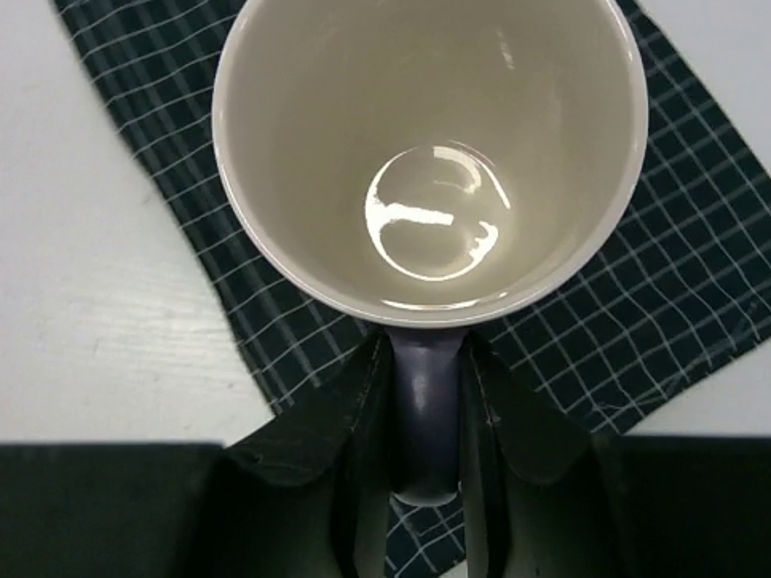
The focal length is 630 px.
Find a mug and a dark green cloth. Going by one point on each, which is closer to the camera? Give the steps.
Mug: at (428, 110), depth ~ 16.0 cm
Dark green cloth: at (709, 264), depth ~ 34.7 cm
Depths: 16.0 < 34.7
Closer: mug
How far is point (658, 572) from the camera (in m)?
0.029
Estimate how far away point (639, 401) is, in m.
0.324
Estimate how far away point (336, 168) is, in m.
0.151
